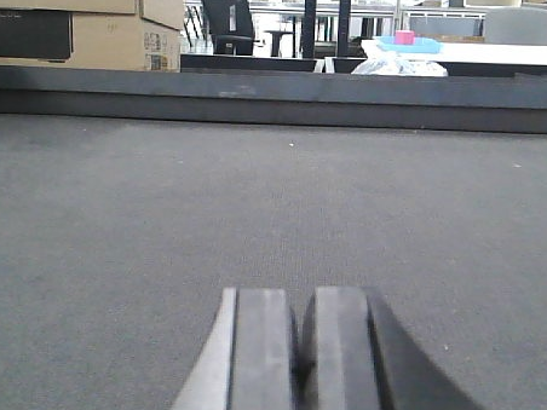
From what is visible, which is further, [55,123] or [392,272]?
[55,123]

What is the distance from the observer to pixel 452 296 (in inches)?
18.02

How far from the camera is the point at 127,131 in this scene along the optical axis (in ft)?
2.93

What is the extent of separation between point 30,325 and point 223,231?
0.20 m

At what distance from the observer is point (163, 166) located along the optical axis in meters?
0.75

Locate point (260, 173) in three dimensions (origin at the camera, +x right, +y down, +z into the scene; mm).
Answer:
(-15, -38, 724)

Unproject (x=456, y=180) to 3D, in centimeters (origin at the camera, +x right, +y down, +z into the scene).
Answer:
(21.7, -2.9, 70.7)

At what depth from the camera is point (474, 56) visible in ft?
6.48

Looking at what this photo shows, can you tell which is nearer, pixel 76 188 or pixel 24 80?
pixel 76 188

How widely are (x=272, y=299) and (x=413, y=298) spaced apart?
14.40 inches

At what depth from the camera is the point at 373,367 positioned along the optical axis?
9.1 cm

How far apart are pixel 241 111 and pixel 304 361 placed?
865 millimetres

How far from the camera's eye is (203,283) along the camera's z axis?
47.5 centimetres

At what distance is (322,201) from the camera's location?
642 mm

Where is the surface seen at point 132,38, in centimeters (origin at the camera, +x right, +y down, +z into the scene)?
(-22.1, -26.3, 94.4)

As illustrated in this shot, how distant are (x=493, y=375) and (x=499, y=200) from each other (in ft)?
1.05

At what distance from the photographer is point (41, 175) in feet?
2.32

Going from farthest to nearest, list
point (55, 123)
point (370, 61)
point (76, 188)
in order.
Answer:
point (370, 61) → point (55, 123) → point (76, 188)

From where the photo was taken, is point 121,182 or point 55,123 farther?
point 55,123

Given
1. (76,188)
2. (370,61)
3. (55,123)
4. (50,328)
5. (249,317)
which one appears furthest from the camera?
(370,61)

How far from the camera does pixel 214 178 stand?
708mm

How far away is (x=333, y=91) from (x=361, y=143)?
0.380 feet

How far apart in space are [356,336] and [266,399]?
0.79 inches
